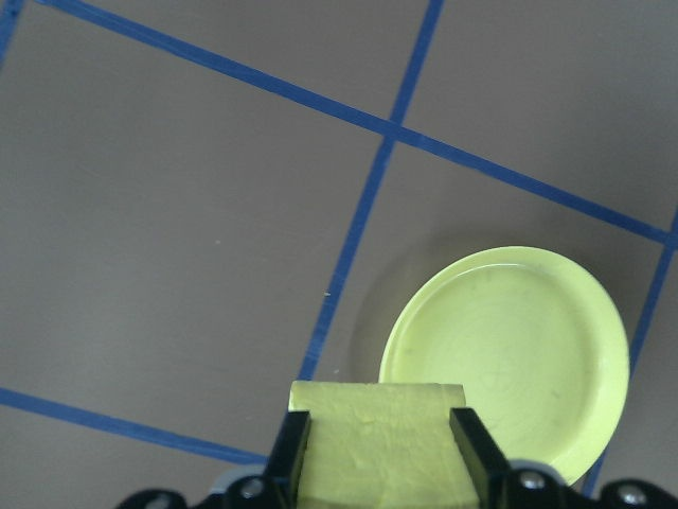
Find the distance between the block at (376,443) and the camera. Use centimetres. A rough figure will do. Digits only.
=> 14
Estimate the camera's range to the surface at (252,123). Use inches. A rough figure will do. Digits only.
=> 12
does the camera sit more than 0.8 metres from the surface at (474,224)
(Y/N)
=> N.
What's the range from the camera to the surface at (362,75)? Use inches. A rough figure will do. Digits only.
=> 13
